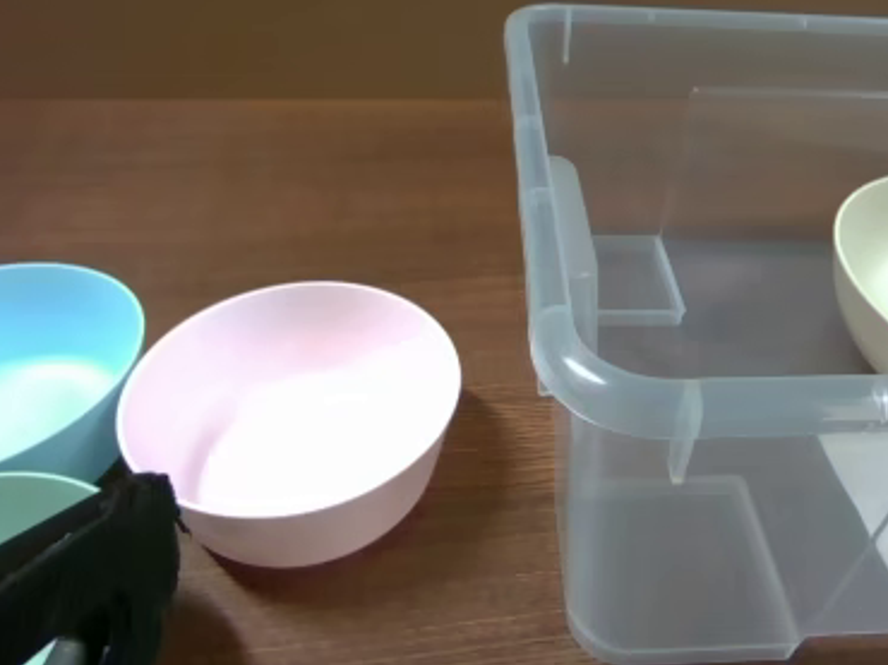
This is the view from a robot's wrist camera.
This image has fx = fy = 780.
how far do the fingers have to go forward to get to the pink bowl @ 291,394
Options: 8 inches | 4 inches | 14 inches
8 inches
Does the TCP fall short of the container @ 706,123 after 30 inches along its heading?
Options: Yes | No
No
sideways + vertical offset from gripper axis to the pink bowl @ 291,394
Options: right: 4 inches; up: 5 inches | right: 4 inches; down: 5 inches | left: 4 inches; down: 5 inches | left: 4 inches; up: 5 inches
left: 4 inches; down: 5 inches
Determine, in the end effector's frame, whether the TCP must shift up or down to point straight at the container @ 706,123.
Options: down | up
down
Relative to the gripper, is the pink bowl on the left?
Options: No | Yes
Yes
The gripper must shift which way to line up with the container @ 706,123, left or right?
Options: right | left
right
